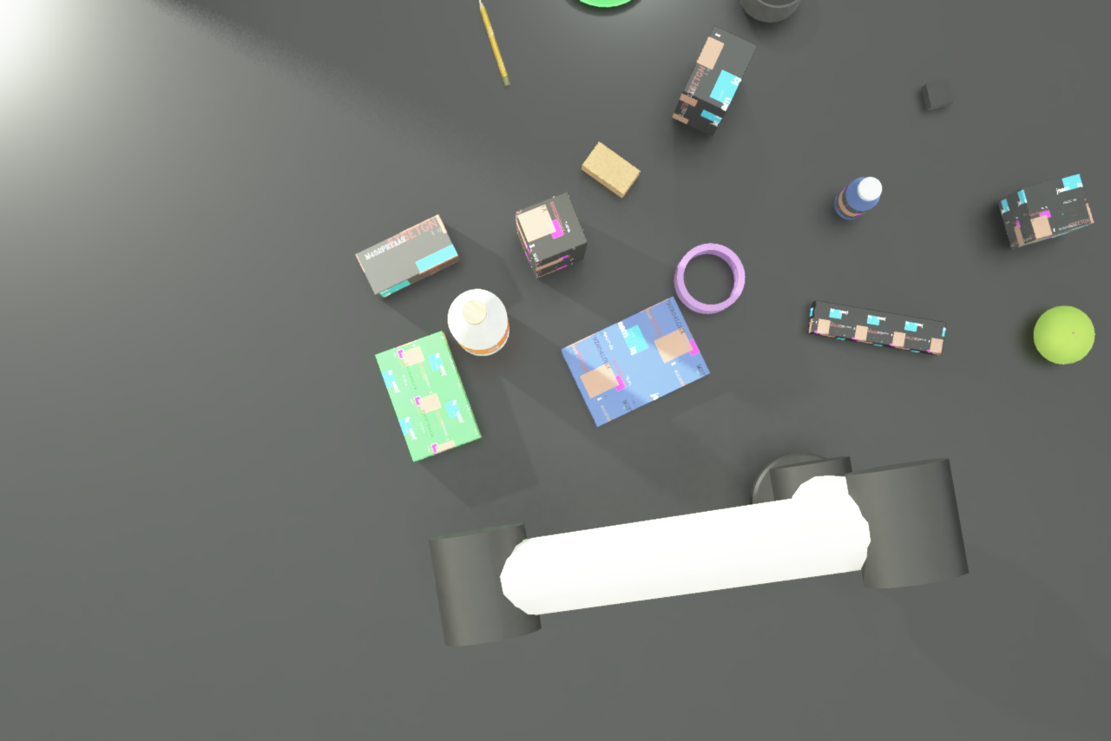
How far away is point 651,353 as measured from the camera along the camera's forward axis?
7.411 feet

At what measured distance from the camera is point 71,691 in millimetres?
2251

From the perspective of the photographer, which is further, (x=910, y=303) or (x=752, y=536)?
(x=910, y=303)

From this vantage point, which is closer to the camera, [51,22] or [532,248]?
[532,248]

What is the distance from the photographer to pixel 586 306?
7.493 feet

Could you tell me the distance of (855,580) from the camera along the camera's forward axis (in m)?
2.271

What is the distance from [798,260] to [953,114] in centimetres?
30.4

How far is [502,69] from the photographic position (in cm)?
229.0

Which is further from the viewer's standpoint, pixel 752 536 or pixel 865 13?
pixel 865 13

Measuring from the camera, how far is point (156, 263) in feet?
7.478

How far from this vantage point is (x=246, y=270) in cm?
228.0

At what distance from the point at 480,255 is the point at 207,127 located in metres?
0.425

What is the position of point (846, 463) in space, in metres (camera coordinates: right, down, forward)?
(0.378, 0.121, 2.108)

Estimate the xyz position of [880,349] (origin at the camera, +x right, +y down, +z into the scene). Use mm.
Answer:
(457, -30, 2286)

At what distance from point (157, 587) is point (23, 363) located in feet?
1.198

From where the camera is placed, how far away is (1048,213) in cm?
218.2

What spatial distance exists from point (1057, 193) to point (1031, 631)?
1.994ft
